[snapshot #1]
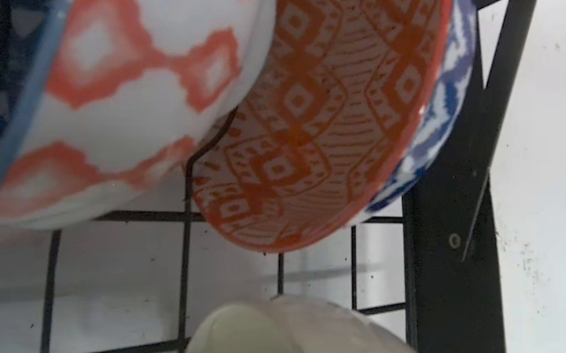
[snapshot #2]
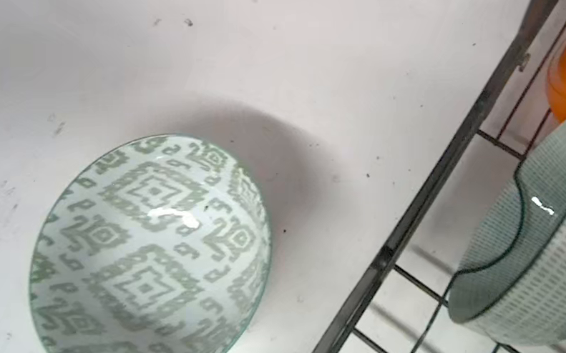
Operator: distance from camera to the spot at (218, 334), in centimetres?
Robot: around 26.7 cm
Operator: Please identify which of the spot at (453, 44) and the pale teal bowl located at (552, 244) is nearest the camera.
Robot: the pale teal bowl located at (552, 244)
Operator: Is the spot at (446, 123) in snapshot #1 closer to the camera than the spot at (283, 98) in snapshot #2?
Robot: yep
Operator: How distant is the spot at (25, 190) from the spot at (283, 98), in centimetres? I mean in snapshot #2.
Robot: around 17.2 cm
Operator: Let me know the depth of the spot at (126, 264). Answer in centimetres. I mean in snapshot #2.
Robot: around 29.9 cm
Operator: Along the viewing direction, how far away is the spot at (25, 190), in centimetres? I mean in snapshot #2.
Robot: around 34.7 cm
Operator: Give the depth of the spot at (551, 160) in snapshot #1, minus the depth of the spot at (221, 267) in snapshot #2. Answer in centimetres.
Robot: 5.8 cm
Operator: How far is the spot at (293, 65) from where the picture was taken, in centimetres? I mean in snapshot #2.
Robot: around 33.5 cm
